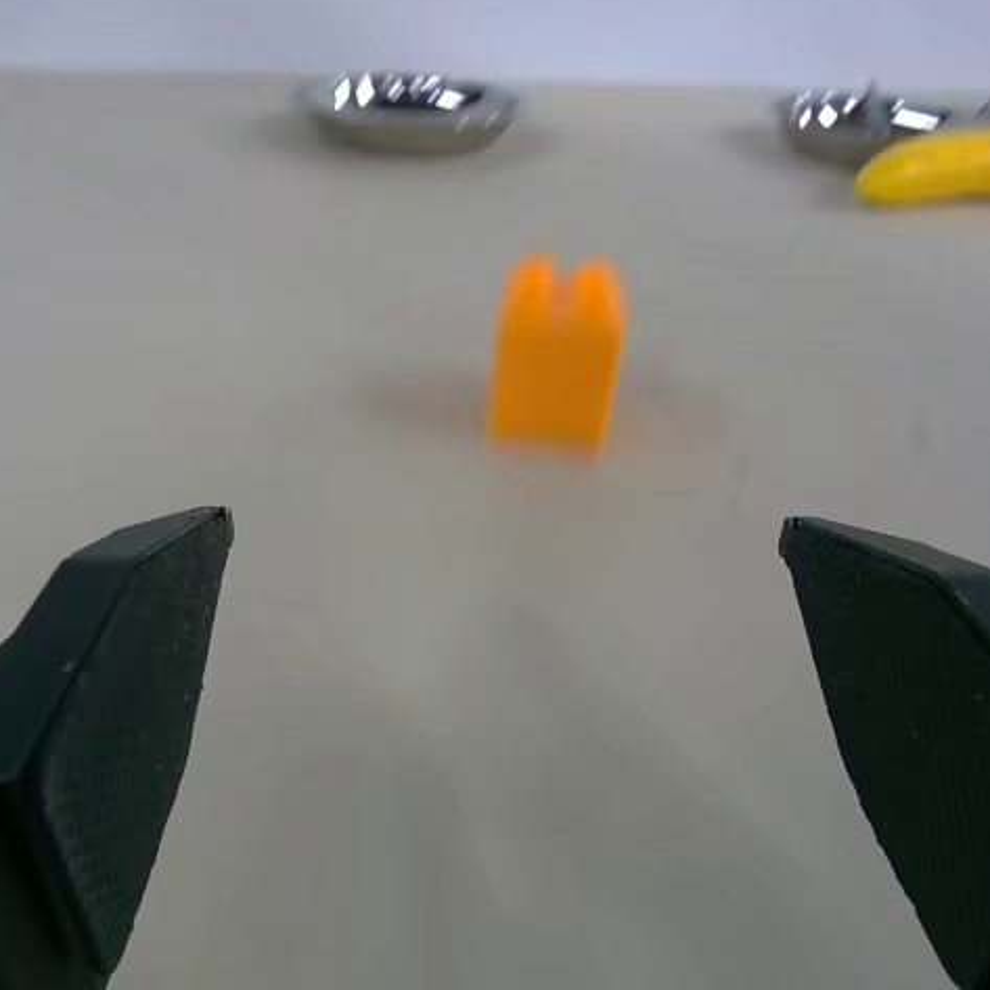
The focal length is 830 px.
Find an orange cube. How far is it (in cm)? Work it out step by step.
Location: (555, 352)
Edges: (545, 448), (568, 273)
Apparent size = √((568 − 545)² + (448 − 273)²) = 177 px
Physical size ≈ 5.1 cm
Depth = focal length × physical size ÷ apparent size = 830 × 5.1 ÷ 177 = 23.9 cm
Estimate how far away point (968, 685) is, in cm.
6.8
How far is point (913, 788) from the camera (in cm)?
7.4
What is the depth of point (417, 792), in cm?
13.5
